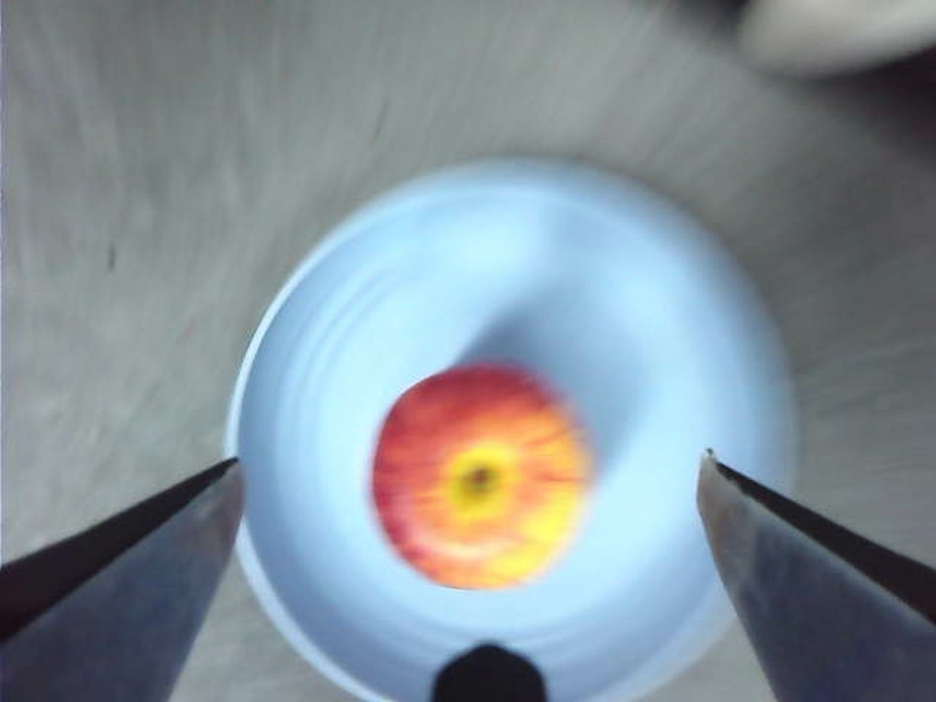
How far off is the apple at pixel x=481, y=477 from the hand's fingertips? Roughly 6.5 cm
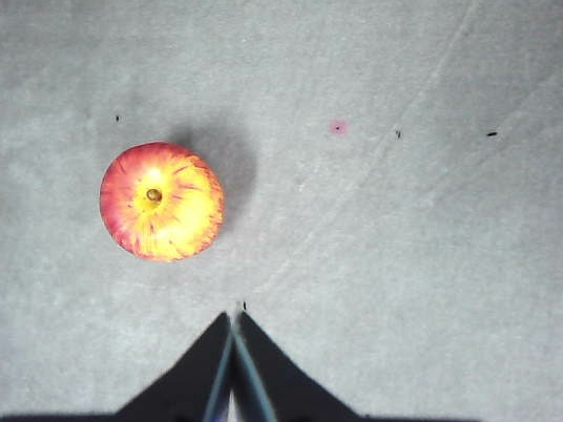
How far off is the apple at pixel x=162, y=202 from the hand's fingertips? Roughly 16.0 cm
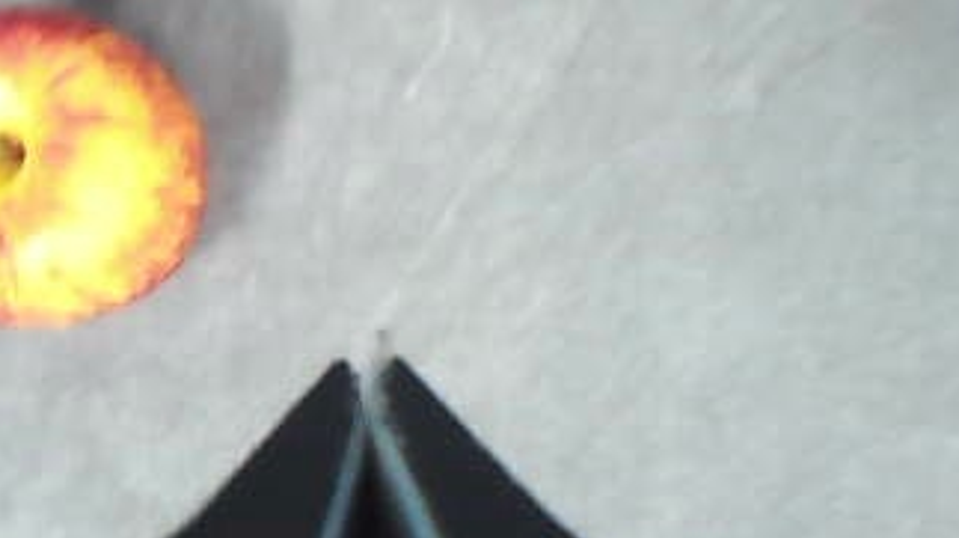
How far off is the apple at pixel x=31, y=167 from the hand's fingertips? Roughly 17.6 cm
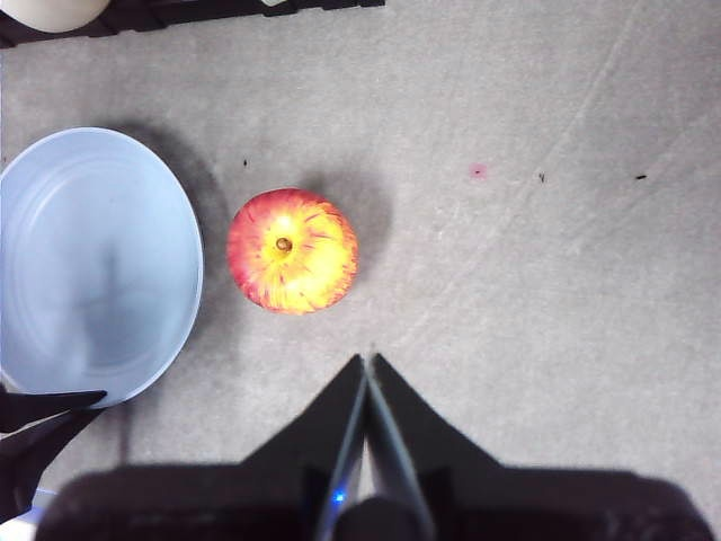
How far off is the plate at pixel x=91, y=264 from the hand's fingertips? Roughly 34.1 cm
